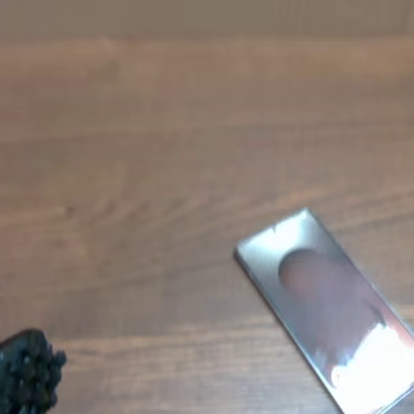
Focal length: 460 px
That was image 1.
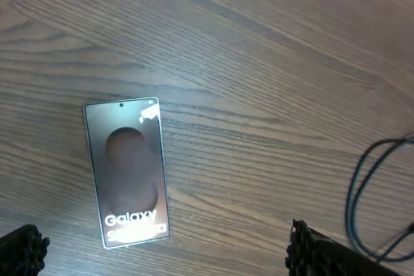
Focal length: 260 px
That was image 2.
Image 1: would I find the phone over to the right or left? right
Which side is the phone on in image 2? left
